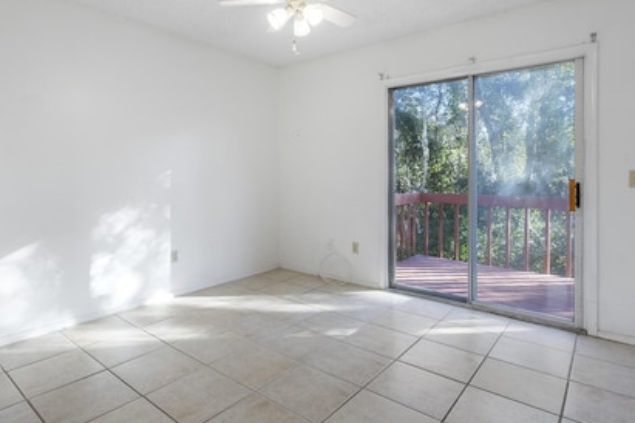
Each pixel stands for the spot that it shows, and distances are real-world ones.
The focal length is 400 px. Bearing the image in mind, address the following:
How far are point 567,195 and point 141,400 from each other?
3.14m

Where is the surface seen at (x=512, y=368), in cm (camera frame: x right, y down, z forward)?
(112, 90, 263)

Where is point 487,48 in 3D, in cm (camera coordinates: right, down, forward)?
(137, -135, 331)

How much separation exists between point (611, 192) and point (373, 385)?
2.11 m

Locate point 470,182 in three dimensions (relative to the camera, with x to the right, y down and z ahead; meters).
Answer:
(1.29, -0.27, 3.61)

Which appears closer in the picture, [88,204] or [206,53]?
[88,204]

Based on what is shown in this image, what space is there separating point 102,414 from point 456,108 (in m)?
3.41

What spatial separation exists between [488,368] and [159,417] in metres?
1.87

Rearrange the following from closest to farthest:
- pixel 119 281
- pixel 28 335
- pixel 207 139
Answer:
1. pixel 28 335
2. pixel 119 281
3. pixel 207 139

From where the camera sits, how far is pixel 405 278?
14.1ft

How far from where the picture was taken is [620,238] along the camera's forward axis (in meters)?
2.99

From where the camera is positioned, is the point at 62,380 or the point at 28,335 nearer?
the point at 62,380

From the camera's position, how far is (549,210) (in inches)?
132

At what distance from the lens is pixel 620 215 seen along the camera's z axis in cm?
297

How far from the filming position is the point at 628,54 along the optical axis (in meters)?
2.81

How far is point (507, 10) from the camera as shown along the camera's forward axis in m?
3.18

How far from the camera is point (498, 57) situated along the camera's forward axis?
3.28 metres

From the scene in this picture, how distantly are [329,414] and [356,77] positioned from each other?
3068 millimetres

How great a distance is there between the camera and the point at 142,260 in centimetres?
338

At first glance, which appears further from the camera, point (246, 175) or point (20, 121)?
point (246, 175)

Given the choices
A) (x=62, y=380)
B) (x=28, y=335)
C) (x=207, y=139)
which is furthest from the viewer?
(x=207, y=139)

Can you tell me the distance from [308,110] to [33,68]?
105 inches

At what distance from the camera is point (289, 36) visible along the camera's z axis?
3.58 meters
